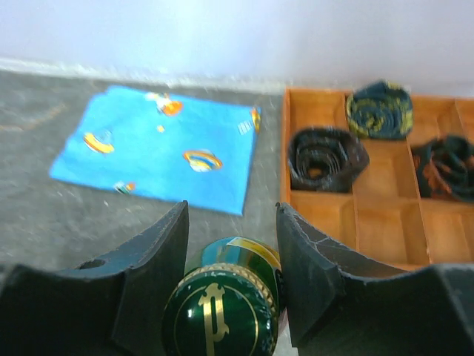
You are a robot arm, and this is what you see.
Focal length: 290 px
Looking at this picture, how long is the blue cloth?

28.3 cm

Compare the depth of the green cap and the blue cloth. Which is farther?

the blue cloth

what is distance of the wooden compartment tray to the camera

38.4 cm

